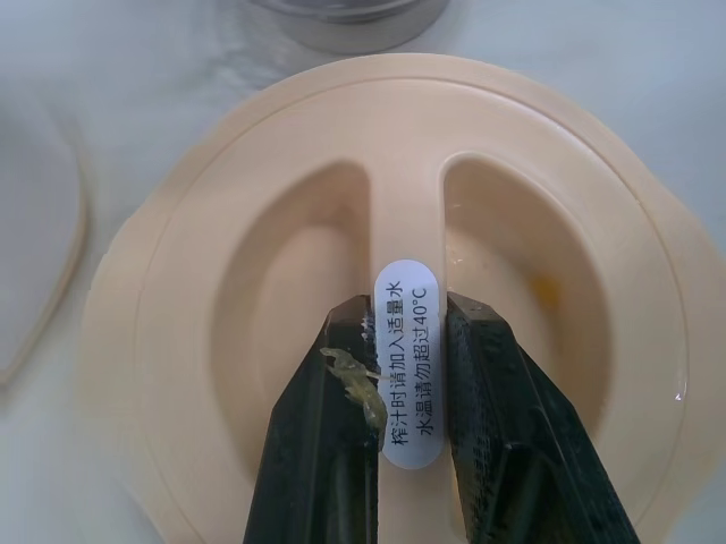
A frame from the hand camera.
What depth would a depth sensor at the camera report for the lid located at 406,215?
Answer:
10.2 cm
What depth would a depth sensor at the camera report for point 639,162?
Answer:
11.2 cm
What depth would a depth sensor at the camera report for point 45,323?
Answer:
13.6 cm
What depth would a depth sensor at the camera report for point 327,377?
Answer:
7.0 cm
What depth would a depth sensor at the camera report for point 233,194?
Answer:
11.1 cm
